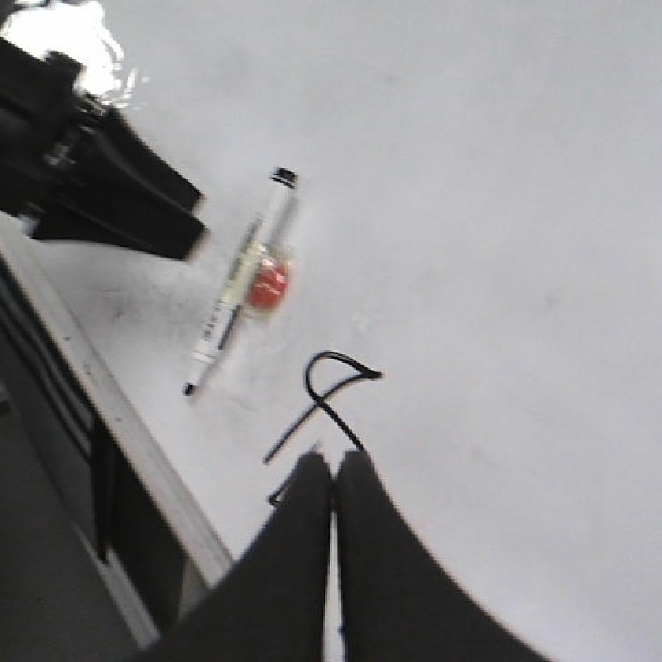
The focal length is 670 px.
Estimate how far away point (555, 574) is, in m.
0.283
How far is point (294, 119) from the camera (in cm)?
40.8
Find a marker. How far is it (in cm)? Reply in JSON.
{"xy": [218, 324], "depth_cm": 37.4}
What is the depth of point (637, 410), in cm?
28.3
